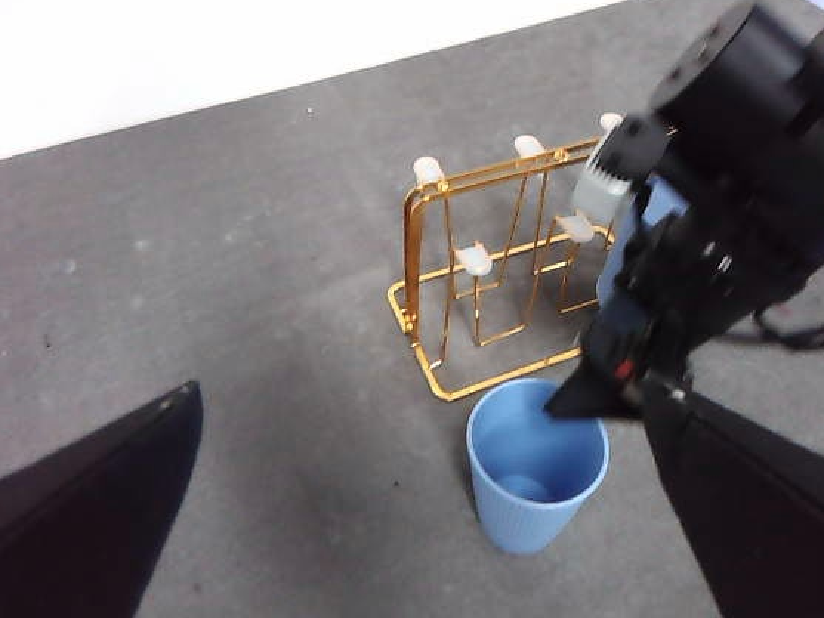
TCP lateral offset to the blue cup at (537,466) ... right by 8.0 cm
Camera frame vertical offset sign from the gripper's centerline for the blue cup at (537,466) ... down
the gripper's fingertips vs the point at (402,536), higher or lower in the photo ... higher
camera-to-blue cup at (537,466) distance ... 47.7 cm
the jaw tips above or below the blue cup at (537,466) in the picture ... above
